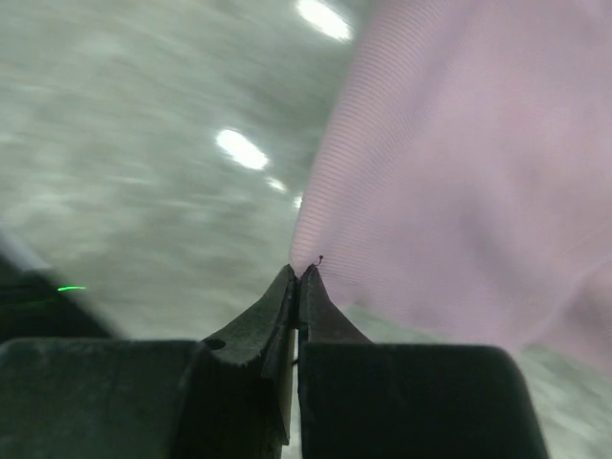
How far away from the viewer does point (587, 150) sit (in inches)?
7.42

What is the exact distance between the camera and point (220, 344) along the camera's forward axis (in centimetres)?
7.4

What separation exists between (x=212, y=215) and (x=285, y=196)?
0.175 ft

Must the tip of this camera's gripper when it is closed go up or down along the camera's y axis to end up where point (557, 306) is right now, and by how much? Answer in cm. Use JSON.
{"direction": "down", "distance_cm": 2.5}

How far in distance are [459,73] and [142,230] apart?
22.7 cm

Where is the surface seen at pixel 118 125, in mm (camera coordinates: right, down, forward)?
(-133, -69, 254)

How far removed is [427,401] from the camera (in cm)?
3.1

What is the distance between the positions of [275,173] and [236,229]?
0.047 m

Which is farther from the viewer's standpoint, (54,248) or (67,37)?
(54,248)

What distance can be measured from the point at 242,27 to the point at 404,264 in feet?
0.552

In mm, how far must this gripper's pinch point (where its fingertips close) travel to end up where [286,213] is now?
94

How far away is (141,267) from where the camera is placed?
27.5cm

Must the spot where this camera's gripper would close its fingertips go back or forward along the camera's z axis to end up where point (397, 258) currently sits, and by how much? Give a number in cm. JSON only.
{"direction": "forward", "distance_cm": 6.6}

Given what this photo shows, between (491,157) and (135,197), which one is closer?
(491,157)

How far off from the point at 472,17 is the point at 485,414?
204mm

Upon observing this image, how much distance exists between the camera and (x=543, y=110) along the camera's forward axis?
0.625ft

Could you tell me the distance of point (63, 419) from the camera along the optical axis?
0.030 m

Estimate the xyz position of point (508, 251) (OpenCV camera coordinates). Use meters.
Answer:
(0.108, 0.013, 0.208)

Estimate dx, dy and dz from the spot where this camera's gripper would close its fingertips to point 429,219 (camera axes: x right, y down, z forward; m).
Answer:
(0.071, -0.023, 0.063)

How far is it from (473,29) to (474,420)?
204 millimetres

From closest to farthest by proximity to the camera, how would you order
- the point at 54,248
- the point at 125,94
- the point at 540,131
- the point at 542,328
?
the point at 540,131, the point at 542,328, the point at 125,94, the point at 54,248

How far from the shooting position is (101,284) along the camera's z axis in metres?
0.287

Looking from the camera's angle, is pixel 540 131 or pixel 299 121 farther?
pixel 299 121

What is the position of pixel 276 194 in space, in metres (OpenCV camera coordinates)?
(-0.023, -0.021, 0.237)

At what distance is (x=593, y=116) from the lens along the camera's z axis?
185 mm

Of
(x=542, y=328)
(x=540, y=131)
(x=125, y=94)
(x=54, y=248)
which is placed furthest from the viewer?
(x=54, y=248)

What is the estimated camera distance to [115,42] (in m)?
0.241
